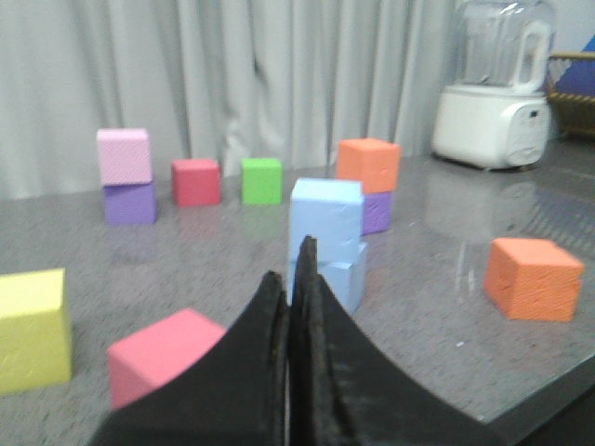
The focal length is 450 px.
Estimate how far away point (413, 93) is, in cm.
107.1
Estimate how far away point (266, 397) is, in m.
0.064
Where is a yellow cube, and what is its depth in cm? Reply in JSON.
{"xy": [35, 334], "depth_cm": 30.9}
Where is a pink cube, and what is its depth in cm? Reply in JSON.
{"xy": [145, 360], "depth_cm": 26.9}
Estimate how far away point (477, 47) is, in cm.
101.2
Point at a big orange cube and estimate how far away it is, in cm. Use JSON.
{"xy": [532, 276], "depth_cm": 42.6}
